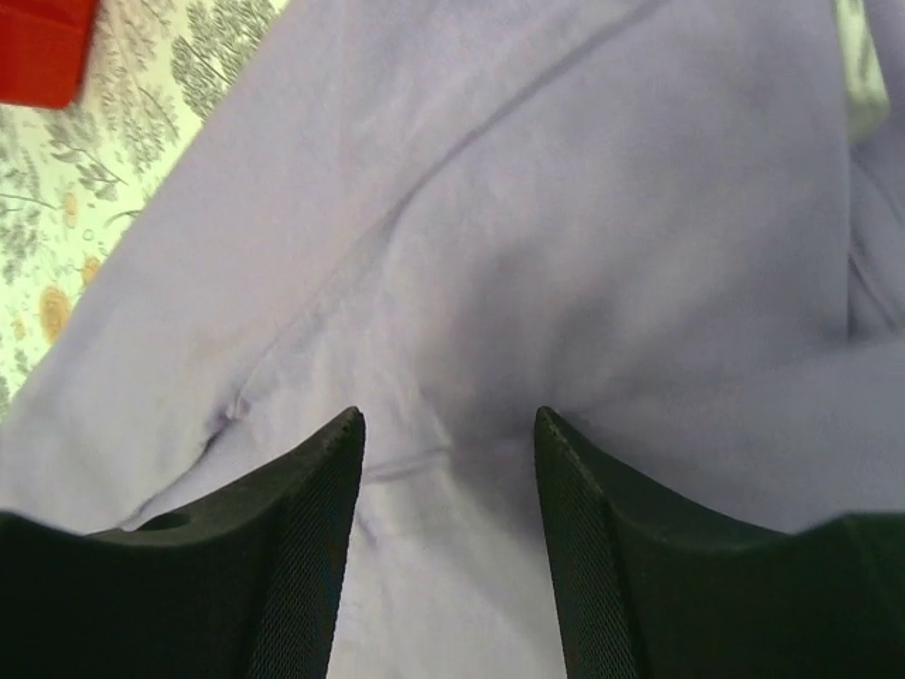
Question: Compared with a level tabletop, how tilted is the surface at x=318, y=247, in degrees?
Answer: Approx. 0°

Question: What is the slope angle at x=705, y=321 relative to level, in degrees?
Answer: Approx. 0°

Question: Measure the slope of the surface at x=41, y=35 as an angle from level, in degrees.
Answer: Approx. 82°

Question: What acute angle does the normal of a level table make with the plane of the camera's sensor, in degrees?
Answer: Approx. 56°

